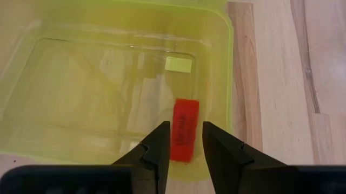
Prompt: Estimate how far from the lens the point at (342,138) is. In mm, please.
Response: Somewhere near 147 millimeters.

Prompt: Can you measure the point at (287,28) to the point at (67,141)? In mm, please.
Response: Close to 241 millimeters.

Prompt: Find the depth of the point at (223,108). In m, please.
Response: Estimated at 0.150 meters.

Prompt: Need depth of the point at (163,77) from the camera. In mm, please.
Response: Estimated at 164 millimeters.

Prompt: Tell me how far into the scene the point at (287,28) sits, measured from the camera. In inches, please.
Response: The depth is 7.2 inches.

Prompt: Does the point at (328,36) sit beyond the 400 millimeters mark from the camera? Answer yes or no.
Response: No.

